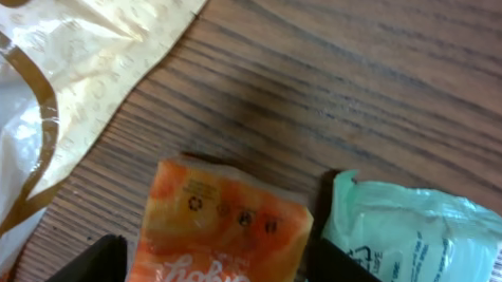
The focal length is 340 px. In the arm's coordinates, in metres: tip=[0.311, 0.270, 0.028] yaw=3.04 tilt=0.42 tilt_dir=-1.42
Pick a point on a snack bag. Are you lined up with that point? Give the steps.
Snack bag: pixel (225, 232)
Where the gripper would land: (222, 240)
Gap right in the picture ≈ 0.001 m
Gap up in the picture ≈ 0.003 m
Picture right, in the arm's axes = (cos(yaw), sin(yaw)) = (cos(3.04), sin(3.04)) = (-0.995, 0.101)
Picture up, in the arm's axes = (-sin(yaw), cos(yaw)) = (-0.101, -0.995)
Move = gap right × picture right + gap up × picture up = 0.001 × (-0.995, 0.101) + 0.003 × (-0.101, -0.995) = (-0.001, -0.003) m
Target = tip + move = (0.311, 0.270) + (-0.001, -0.003) = (0.310, 0.267) m
Length of the move = √((-0.001)² + (-0.003)²) = 0.003 m
Lined up (within 0.02 m)? 0.003 < 0.02, so yes
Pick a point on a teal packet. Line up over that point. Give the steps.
Teal packet: pixel (471, 267)
Where the gripper would land: (222, 240)
Gap right in the picture ≈ 0.074 m
Gap up in the picture ≈ -0.007 m
Picture right, in the arm's axes = (cos(yaw), sin(yaw)) = (cos(3.04), sin(3.04)) = (-0.995, 0.101)
Picture up, in the arm's axes = (-sin(yaw), cos(yaw)) = (-0.101, -0.995)
Move = gap right × picture right + gap up × picture up = 0.074 × (-0.995, 0.101) + (-0.007) × (-0.101, -0.995) = (-0.073, 0.014) m
Target = tip + move = (0.311, 0.270) + (-0.073, 0.014) = (0.238, 0.284) m
Length of the move = √((-0.073)² + 0.014²) = 0.074 m
Lined up already (within 0.02 m)? 0.074 ≥ 0.02, so no
